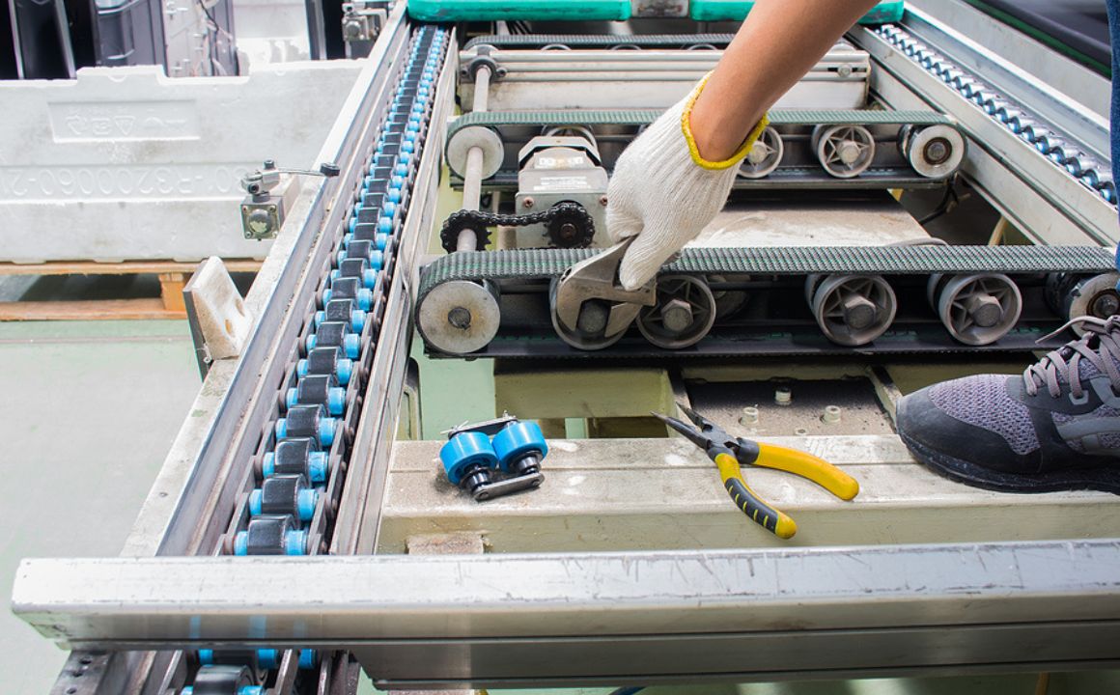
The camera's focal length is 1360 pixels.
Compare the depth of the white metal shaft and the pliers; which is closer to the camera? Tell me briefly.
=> the pliers
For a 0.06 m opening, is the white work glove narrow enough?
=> No
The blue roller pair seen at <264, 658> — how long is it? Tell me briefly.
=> Estimated 0.077 m.
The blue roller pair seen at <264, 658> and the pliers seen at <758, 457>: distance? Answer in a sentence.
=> They're about 0.418 m apart.
